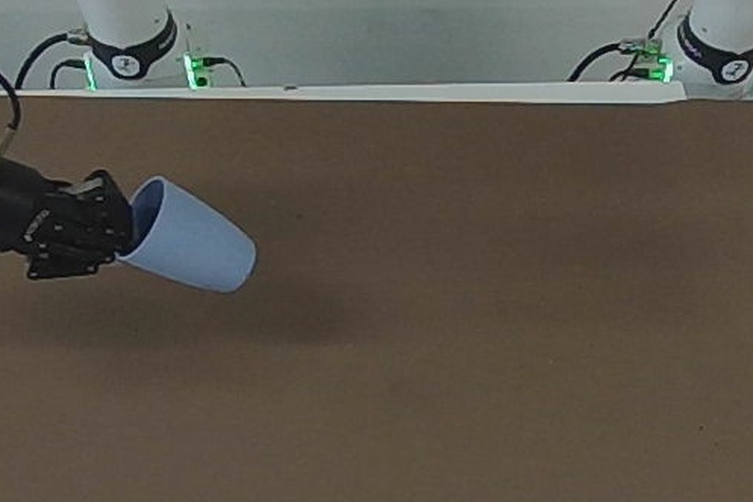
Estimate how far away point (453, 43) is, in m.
1.965
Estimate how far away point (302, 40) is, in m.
1.947
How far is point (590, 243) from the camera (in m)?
1.110
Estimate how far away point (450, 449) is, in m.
0.953
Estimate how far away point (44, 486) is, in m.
0.921
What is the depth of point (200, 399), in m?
0.980
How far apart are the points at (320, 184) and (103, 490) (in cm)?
44.5
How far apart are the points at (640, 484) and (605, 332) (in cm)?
18.1
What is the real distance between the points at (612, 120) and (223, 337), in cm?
58.0
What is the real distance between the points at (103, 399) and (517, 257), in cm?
48.7
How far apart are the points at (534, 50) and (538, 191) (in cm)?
93.7
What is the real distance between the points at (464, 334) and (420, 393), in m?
0.090
